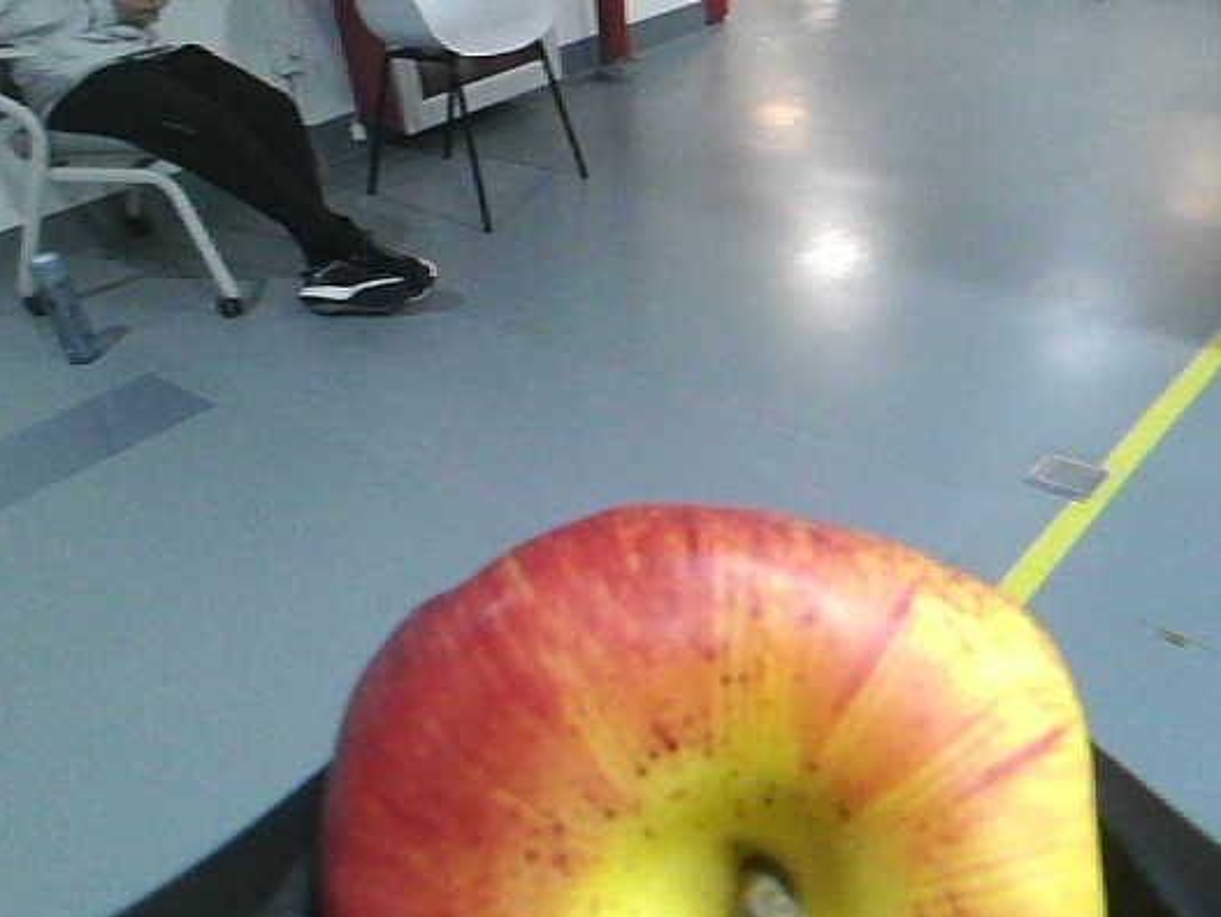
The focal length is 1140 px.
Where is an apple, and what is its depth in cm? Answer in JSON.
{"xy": [709, 822], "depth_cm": 9.4}
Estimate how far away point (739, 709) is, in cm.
9.3
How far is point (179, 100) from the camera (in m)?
2.517
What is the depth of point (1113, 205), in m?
3.176
